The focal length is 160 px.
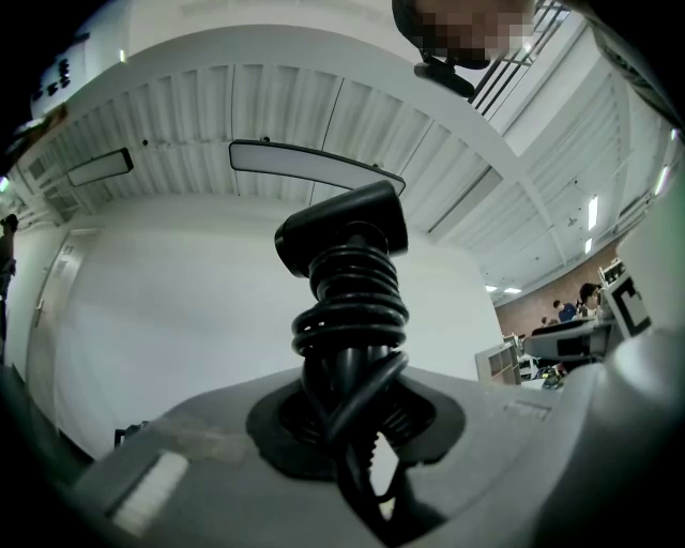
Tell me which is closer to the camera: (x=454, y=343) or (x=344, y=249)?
(x=344, y=249)

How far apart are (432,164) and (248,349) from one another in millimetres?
1990

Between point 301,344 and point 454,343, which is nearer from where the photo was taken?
point 301,344

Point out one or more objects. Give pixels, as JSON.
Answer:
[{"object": "cord", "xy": [351, 321]}]

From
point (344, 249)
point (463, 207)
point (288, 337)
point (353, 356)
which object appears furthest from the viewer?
point (463, 207)

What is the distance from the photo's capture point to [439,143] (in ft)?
3.277

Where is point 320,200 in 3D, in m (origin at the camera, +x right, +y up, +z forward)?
(-0.255, 0.757, 1.521)

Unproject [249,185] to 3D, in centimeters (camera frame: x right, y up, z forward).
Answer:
(-90.8, 85.7, 128.1)

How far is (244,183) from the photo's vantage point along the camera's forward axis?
1.253 meters

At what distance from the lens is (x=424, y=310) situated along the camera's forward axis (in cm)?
134.6

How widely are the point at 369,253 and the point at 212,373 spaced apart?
111.9 cm

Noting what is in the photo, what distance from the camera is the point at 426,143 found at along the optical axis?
101.6 centimetres

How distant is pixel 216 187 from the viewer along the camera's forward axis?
121.8 centimetres

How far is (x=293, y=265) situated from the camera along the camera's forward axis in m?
0.139

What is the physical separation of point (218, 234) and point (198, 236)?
17.9cm

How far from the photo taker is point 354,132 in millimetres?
968

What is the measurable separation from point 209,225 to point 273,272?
74.4 centimetres

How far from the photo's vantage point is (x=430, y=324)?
4.261ft
